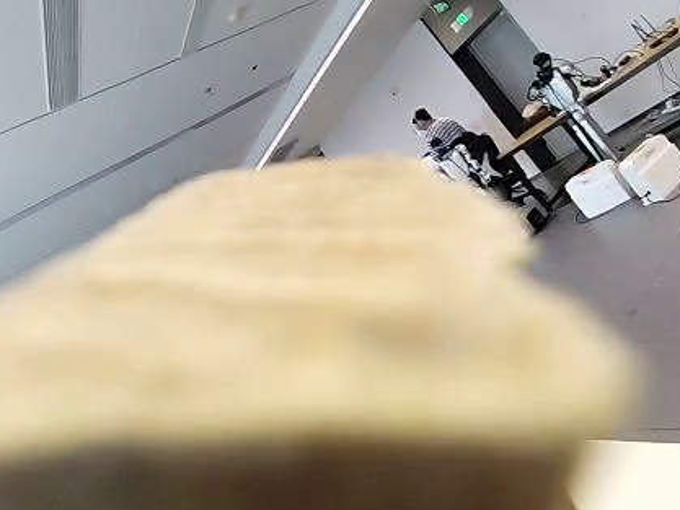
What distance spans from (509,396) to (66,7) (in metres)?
2.478

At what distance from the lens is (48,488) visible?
2.37 inches

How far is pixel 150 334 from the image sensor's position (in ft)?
0.252

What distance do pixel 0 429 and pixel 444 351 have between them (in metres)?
0.063

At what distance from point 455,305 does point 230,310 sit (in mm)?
39

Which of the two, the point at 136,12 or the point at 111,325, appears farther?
the point at 136,12

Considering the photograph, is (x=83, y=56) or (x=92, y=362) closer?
(x=92, y=362)

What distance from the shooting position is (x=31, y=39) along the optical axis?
6.576 feet

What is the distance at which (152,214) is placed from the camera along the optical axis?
0.414 ft

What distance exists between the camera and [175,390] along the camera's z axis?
0.222 ft

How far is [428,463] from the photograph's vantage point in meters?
0.072

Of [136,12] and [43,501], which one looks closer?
[43,501]

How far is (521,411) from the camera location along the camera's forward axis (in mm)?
84

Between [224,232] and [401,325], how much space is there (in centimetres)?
4.3

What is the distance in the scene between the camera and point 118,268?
0.312ft

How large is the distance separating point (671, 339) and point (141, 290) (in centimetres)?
201.6

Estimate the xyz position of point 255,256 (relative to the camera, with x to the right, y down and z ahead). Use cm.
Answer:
(-1.6, 0.0, 9.4)

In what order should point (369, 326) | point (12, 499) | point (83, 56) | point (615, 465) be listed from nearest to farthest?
point (12, 499) < point (369, 326) < point (615, 465) < point (83, 56)

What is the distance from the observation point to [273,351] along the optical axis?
0.076 m

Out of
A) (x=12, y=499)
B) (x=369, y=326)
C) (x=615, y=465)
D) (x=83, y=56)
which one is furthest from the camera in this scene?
(x=83, y=56)

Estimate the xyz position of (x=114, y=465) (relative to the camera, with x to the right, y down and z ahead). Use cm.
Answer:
(-2.8, 2.6, 6.0)

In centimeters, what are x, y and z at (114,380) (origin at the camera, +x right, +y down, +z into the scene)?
(-3.2, 1.8, 6.9)

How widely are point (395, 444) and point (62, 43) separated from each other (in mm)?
2590
